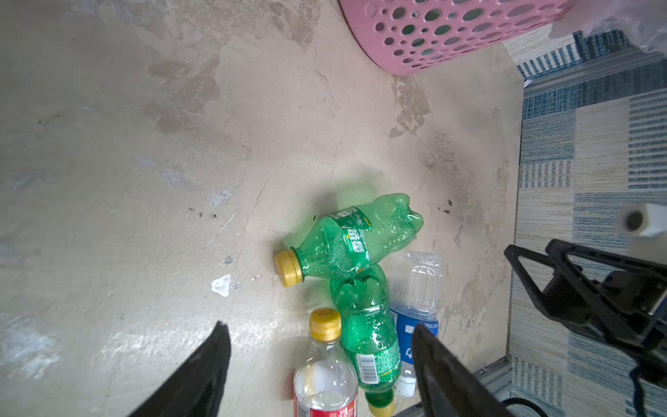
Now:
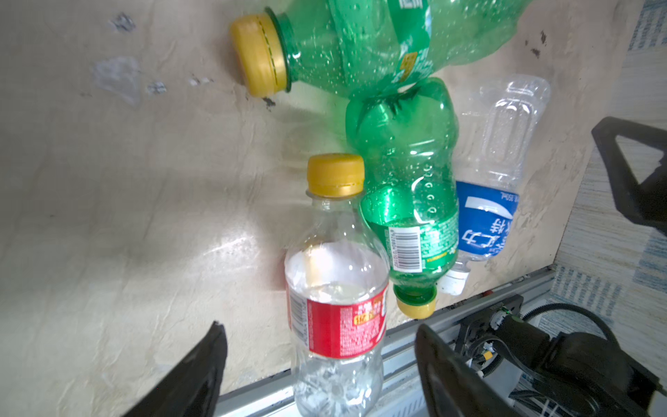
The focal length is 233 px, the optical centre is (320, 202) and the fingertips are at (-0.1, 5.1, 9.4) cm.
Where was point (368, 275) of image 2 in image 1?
[344, 389]
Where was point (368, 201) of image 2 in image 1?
[343, 335]
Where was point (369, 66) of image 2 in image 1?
[341, 274]
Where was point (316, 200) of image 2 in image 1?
[313, 340]
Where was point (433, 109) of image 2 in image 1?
[375, 286]
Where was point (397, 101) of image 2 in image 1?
[357, 281]
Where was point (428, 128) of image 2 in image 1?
[373, 298]
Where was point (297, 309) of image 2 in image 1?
[302, 415]
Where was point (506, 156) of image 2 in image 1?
[424, 299]
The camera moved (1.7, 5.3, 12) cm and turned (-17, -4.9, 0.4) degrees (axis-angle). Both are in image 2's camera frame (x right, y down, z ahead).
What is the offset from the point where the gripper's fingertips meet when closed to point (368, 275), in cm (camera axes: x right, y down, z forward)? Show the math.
In image 1: (344, 389)
Lens distortion: small, but non-square pixels can throw off triangulation
Depth: about 11.8 cm
Right of the camera: about 2.4 cm
Down from the camera: about 3.5 cm
Offset = (right, down, depth) - fingertips = (2.4, 3.5, 11.8) - (-0.1, 5.1, 9.4) = (2.5, -1.6, 2.4) cm
Would the fingertips close on that exact spot? no
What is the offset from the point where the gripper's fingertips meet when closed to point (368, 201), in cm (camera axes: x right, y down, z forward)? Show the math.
In image 1: (343, 335)
Lens distortion: small, but non-square pixels can throw off triangulation
Depth: about 13.8 cm
Right of the camera = (x - centre x) * depth / focal length = (368 - 320) * 13.8 / 233 = 2.8 cm
Down from the camera = (y - centre y) * depth / focal length = (201 - 202) * 13.8 / 233 = -0.1 cm
Offset = (right, down, depth) - fingertips = (2.8, -0.1, 13.8) - (-0.1, 5.1, 9.4) = (2.9, -5.2, 4.4) cm
Would the fingertips close on that exact spot? no
